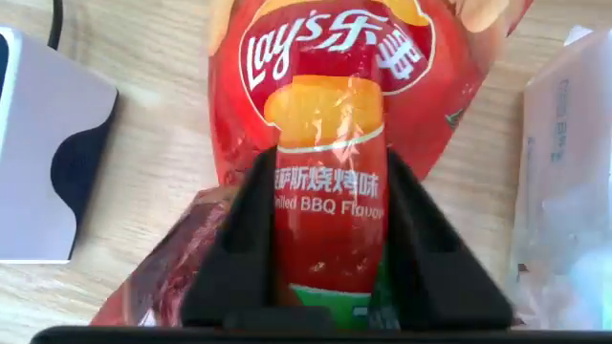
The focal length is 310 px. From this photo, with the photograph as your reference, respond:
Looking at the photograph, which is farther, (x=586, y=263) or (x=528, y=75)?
(x=528, y=75)

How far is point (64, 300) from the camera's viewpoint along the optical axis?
0.594 ft

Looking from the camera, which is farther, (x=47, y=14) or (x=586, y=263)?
(x=47, y=14)

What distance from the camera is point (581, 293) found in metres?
0.123

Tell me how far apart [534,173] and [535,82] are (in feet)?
0.176

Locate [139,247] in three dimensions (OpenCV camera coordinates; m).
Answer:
(-0.098, 0.044, 0.184)

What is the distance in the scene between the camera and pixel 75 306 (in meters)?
0.180

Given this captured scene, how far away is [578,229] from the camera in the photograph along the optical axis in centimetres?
13.0

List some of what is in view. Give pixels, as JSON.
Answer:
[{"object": "chips bag", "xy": [334, 57]}]

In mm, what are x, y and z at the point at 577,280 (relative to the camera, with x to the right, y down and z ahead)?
(111, 44, 126)

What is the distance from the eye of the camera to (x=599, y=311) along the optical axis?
0.380ft

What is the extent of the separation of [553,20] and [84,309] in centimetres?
34.4

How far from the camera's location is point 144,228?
185 mm

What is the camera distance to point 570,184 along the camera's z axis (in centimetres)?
13.7

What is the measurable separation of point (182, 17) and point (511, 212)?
0.793 ft

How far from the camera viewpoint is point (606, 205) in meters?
0.119

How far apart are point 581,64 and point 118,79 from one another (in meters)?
0.260

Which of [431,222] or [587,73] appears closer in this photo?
[431,222]
